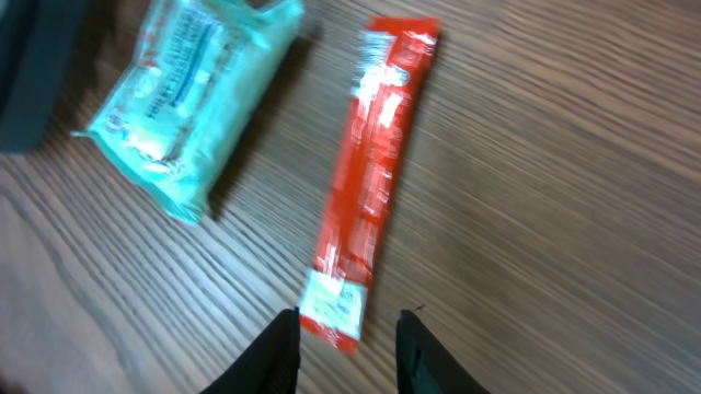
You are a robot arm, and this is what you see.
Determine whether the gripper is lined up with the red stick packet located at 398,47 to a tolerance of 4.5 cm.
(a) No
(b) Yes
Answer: (a) No
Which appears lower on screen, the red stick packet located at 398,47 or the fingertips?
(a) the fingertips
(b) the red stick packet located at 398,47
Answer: (a) the fingertips
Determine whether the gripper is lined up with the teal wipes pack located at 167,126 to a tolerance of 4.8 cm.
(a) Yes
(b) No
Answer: (b) No
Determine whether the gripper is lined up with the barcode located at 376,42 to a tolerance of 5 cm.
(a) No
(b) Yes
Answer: (a) No
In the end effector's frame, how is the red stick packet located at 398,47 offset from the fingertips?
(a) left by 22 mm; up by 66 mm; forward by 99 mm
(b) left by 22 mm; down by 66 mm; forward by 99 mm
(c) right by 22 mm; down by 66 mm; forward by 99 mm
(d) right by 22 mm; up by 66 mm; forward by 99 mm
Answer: (d) right by 22 mm; up by 66 mm; forward by 99 mm
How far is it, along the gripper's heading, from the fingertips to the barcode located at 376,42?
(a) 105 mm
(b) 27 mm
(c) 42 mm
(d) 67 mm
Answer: (a) 105 mm
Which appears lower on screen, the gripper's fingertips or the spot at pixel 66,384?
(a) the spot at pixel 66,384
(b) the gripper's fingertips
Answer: (a) the spot at pixel 66,384
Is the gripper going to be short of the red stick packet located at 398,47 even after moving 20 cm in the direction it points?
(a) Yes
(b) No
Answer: (b) No
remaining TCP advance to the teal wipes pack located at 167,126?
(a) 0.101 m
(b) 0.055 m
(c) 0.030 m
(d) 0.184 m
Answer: (a) 0.101 m
